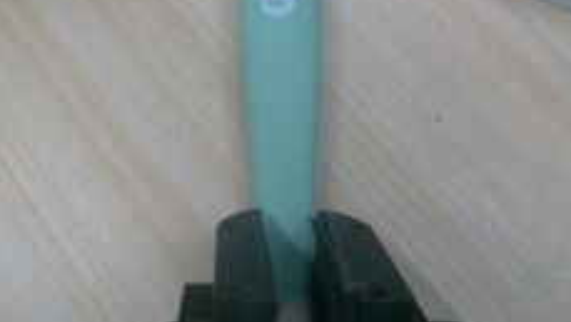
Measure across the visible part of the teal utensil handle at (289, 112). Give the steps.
Actual span ≈ 1.2 cm
Opposite edges: (248, 112), (317, 112)
Span in the image = 317 − 248 = 69 px
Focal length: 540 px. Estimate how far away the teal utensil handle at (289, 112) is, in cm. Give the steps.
Depth = focal length × actual span ÷ span in the image = 540 × 1.2 ÷ 69 = 9.4 cm
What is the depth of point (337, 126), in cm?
12.1
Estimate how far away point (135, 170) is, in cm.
12.2
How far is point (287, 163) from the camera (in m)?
0.095
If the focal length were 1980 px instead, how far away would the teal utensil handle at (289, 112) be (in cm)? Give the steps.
Depth = focal length × actual span ÷ span in the image = 1980 × 1.2 ÷ 69 = 34.4 cm
